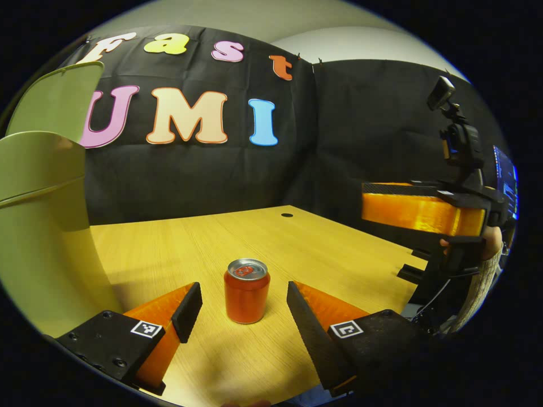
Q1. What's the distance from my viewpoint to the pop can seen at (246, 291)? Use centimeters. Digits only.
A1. 16.5

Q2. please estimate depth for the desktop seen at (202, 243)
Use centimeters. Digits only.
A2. 43.5

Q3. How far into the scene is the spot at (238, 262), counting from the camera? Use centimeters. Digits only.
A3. 19.6

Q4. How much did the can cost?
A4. Can't tell from the photo

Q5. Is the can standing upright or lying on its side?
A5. Standing upright

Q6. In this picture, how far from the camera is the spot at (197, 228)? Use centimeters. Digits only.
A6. 54.6

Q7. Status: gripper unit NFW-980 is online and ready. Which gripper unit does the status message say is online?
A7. The status message says gripper unit NFW-980 is online.

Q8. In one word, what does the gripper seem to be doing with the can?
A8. Grasping

